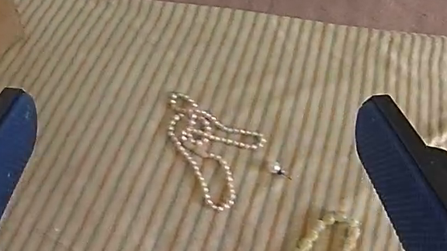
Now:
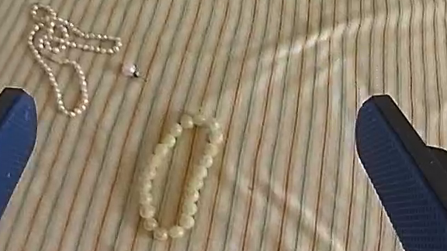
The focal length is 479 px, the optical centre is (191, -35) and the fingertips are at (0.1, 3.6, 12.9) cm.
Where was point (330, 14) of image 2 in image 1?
out of view
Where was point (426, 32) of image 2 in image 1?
out of view
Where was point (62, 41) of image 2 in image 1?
[205, 134]
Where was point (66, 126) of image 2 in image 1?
[213, 220]
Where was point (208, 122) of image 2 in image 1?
[348, 219]
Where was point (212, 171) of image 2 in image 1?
out of view
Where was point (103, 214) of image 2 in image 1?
out of view
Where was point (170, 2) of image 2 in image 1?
[308, 100]
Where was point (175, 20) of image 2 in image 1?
[314, 119]
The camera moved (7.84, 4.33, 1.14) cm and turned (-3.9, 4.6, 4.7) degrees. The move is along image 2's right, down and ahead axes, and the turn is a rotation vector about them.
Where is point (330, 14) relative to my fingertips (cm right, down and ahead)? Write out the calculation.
In image 1: out of view, so can't triangulate
Depth by eye: about 31.5 cm
Right of the camera: about 9.5 cm
Down from the camera: about 3.3 cm
From the fingertips = (right, down, depth) - fingertips = (9.5, 3.3, 31.5) - (0.1, 3.6, 12.9) = (9.4, -0.3, 18.6) cm
Would closing now pinch that exact spot? no
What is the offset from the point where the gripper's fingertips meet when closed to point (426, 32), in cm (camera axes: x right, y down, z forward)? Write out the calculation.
In image 1: out of view, so can't triangulate
Depth by eye: about 30.0 cm
Right of the camera: about 16.2 cm
Down from the camera: about 4.7 cm
From the fingertips = (right, down, depth) - fingertips = (16.2, 4.7, 30.0) - (0.1, 3.6, 12.9) = (16.1, 1.1, 17.1) cm
Would closing now pinch that exact spot? no
